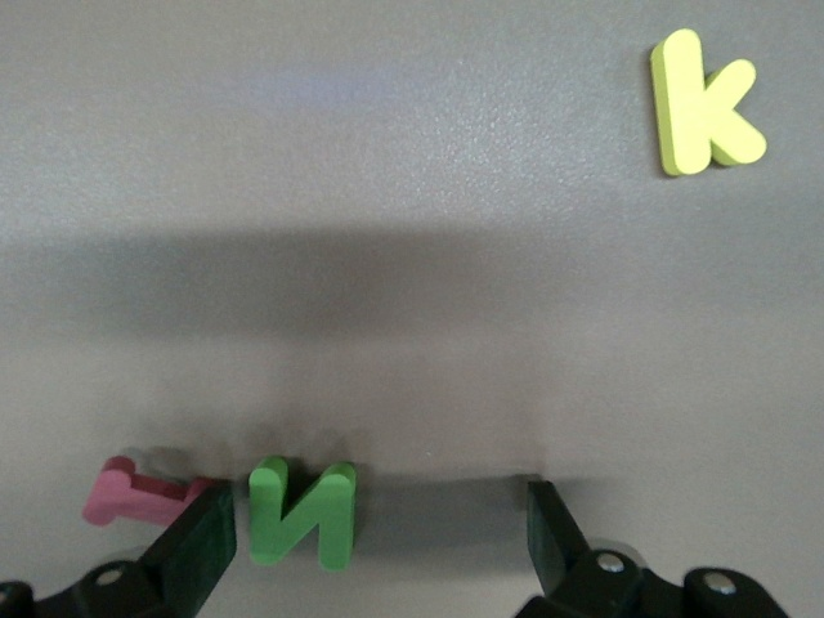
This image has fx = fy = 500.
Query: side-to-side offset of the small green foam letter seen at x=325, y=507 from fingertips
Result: 1.5 cm to the left, approximately.
